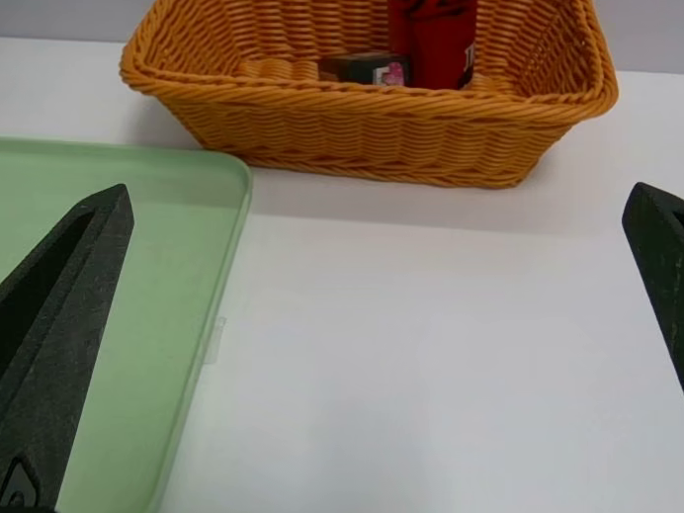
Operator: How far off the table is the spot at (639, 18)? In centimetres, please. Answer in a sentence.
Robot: The spot at (639, 18) is 5.0 centimeters above the table.
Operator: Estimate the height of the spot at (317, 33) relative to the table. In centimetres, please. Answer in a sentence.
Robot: Measured up from the table, the spot at (317, 33) is at 3.7 centimeters.
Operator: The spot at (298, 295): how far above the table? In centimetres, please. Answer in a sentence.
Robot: The spot at (298, 295) is 0.0 centimeters above the table.
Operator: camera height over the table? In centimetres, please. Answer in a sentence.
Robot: The lens's height over the table is 27.8 centimeters.
